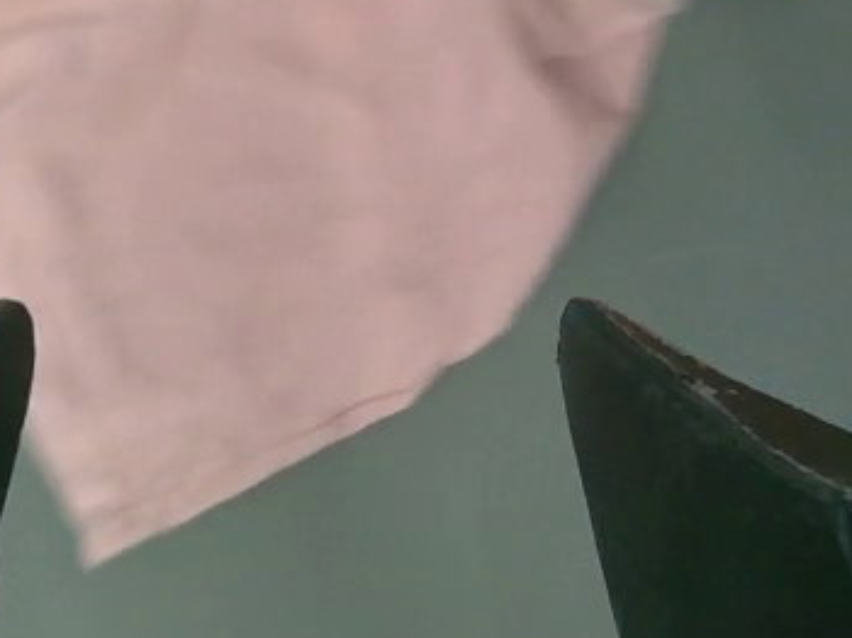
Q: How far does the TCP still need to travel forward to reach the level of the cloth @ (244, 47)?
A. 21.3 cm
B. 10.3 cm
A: A
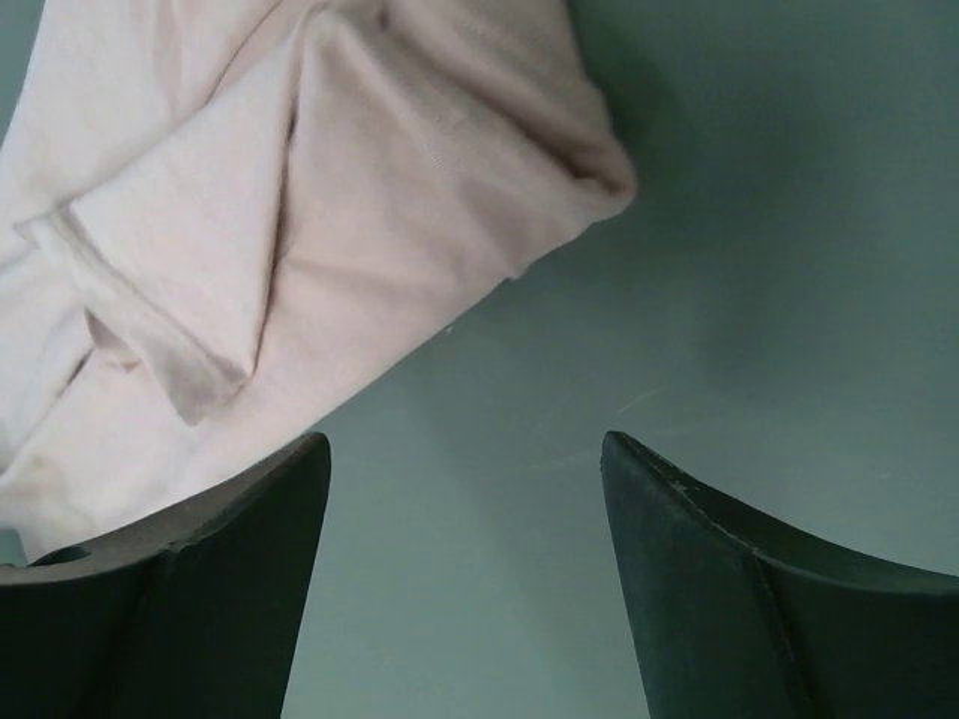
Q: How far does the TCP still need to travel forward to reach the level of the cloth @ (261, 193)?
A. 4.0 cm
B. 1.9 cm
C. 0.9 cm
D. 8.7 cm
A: D
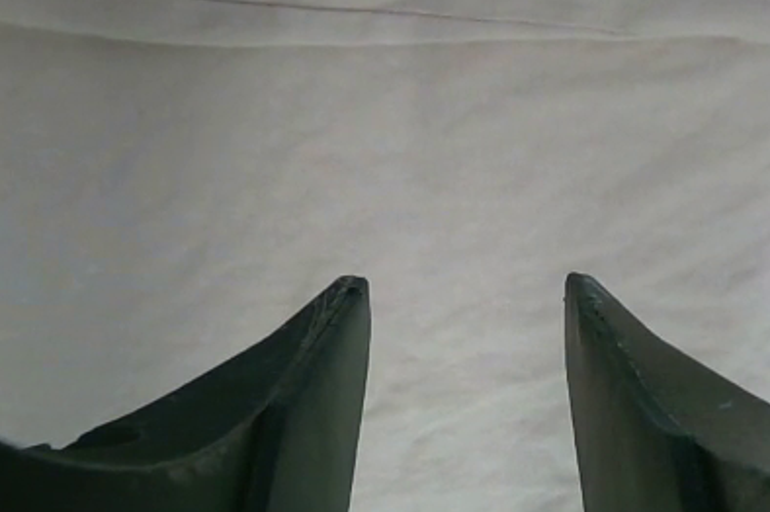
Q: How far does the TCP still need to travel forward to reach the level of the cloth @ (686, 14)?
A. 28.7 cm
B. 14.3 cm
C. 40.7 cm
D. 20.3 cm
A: B
